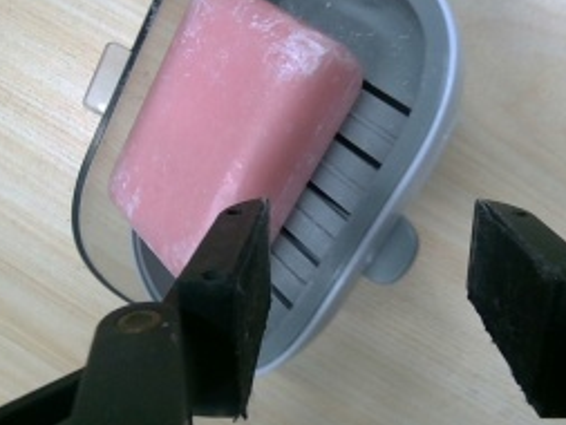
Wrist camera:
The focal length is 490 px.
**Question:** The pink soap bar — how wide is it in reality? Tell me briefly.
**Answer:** 0.055 meters

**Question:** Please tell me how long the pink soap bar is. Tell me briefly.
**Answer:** About 0.080 meters.

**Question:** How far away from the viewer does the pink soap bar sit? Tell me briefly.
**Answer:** Roughly 0.131 meters from the viewpoint.

